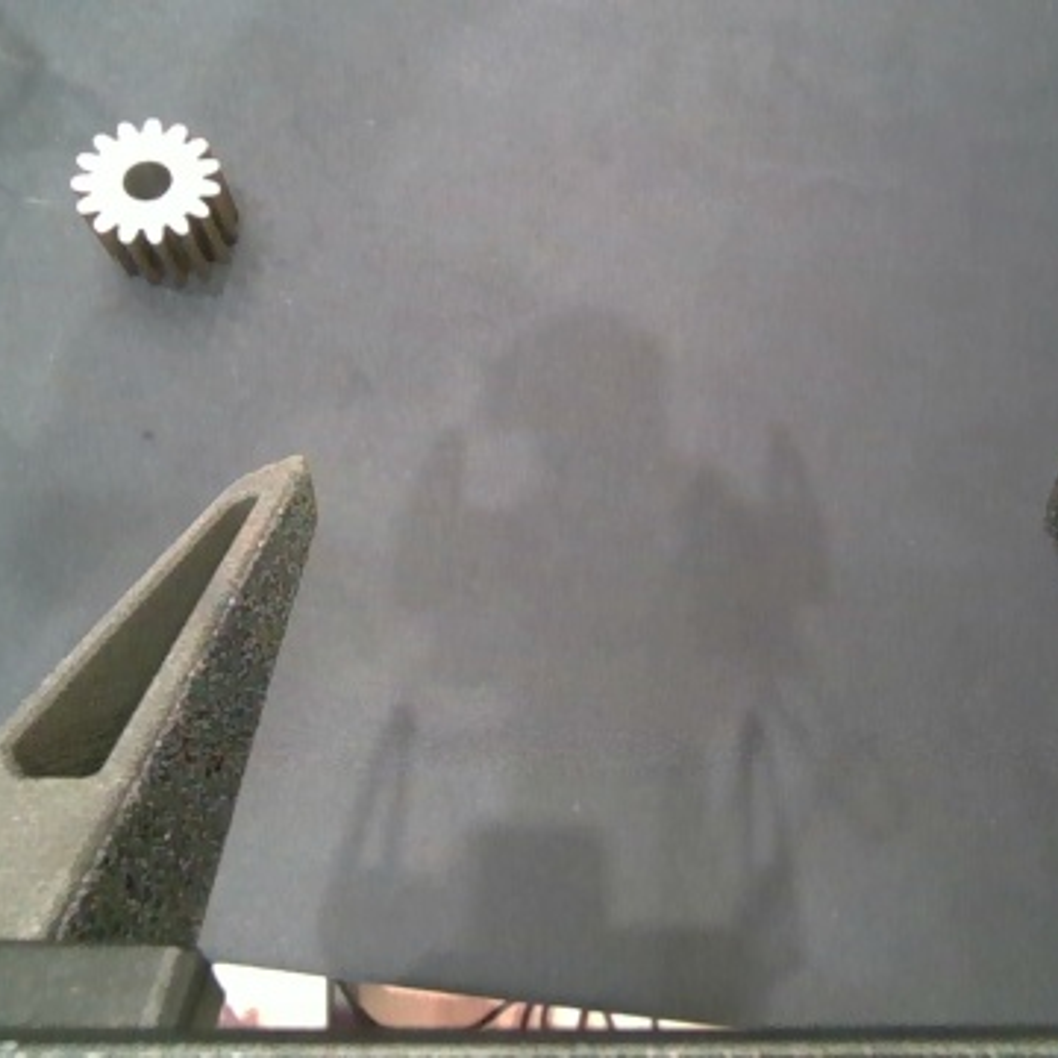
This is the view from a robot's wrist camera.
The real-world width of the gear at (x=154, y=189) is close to 0.04 m.
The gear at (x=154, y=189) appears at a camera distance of 0.29 m.
